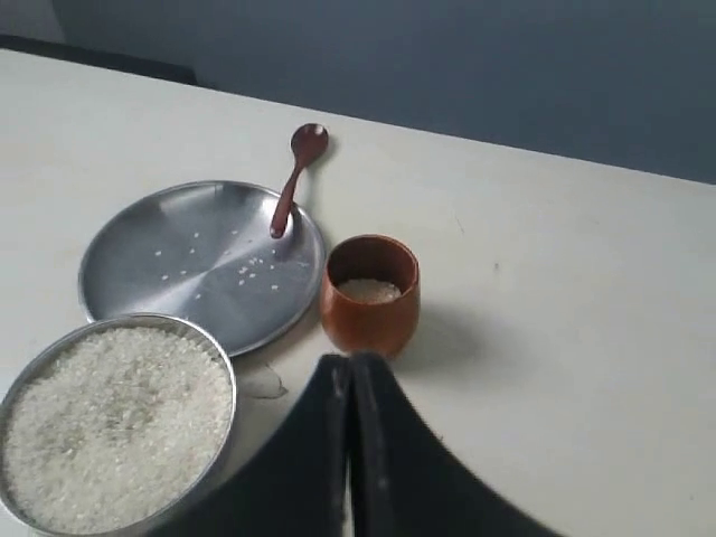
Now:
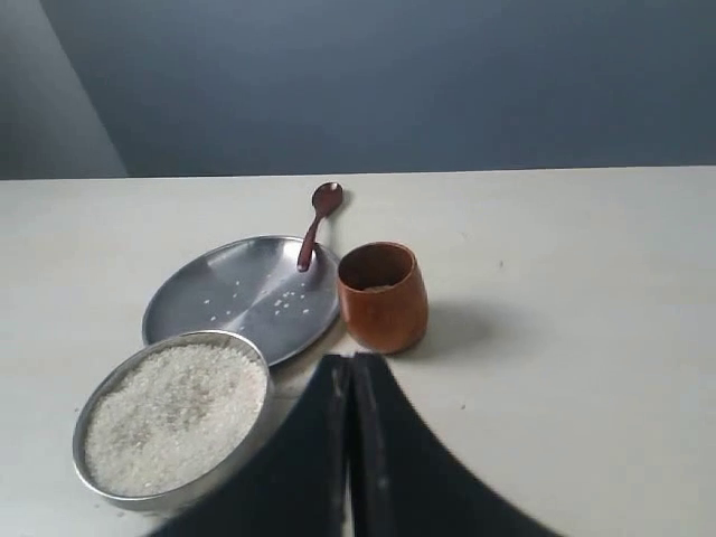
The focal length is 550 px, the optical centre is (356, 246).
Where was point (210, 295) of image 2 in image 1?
[163, 246]
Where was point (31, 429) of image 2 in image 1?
out of view
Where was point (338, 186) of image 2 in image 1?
[324, 131]
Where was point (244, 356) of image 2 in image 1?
[204, 352]
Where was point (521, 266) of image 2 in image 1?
[518, 273]
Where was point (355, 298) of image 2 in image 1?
[345, 305]
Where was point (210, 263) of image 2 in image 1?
[165, 205]
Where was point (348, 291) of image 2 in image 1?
[338, 295]
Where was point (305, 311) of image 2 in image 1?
[275, 287]
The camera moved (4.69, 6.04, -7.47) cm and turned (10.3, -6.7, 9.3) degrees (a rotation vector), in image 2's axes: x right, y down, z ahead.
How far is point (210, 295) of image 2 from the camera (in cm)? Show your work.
Match in image 1: (163, 246)
Lens distortion: small
Without the rotation = (163, 246) rotated by (-10.3, 6.7, -9.3) degrees = (240, 370)
Parallax in y = 370 - 295 = 75 px
Pixels from centre = 370 - 246 = 124 px
Depth = (focal length * move down - pixels from centre * move ahead) / parallax = (550 * 6.04 - 124 * (-7.47)) / 75 = (3322 - (-926.28)) / 75 = 4248.28 / 75 = 56.6 cm
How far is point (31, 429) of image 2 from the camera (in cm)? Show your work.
Match in image 1: out of view, so can't triangulate
Estimated depth ~ 48.0 cm
